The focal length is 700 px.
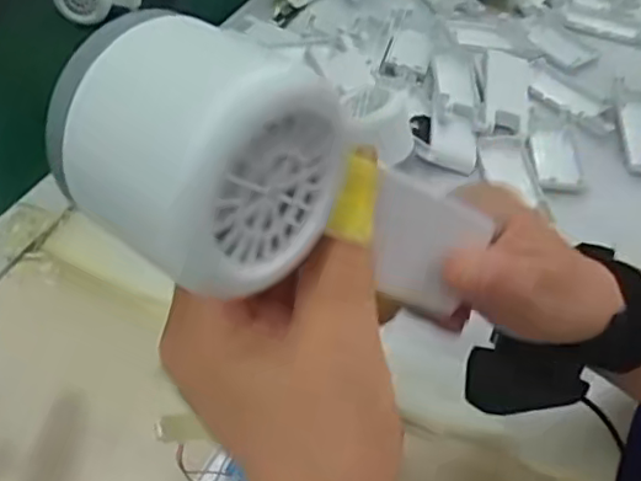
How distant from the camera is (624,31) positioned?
0.689 metres

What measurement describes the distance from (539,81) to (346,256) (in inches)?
19.22

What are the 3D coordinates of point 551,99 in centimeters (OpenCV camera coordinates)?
(19.4, -11.9, 61.7)

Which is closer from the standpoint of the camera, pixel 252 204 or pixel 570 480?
pixel 252 204

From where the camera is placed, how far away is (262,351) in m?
0.196

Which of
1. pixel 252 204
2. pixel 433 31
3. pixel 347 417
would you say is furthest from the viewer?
pixel 433 31

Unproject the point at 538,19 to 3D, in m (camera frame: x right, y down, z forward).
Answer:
(0.202, -0.206, 0.687)

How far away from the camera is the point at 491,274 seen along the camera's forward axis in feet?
0.875

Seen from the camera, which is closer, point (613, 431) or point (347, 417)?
point (347, 417)

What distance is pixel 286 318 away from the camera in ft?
0.651

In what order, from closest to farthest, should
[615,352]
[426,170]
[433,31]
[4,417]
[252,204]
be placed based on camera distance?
[252,204] → [615,352] → [4,417] → [426,170] → [433,31]

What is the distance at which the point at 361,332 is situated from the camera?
202mm

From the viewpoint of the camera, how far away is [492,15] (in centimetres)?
69.0

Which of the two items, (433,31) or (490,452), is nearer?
(490,452)

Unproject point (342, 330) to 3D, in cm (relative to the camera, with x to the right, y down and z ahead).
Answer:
(0.6, 2.6, 20.1)

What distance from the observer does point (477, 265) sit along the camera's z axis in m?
0.262

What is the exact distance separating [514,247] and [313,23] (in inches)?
15.52

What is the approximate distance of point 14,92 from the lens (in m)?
1.039

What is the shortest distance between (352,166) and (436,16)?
52.9 cm

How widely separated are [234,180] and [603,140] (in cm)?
49.7

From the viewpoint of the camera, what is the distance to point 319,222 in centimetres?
18.2

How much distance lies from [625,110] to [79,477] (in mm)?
503

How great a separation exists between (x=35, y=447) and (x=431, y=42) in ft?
1.517
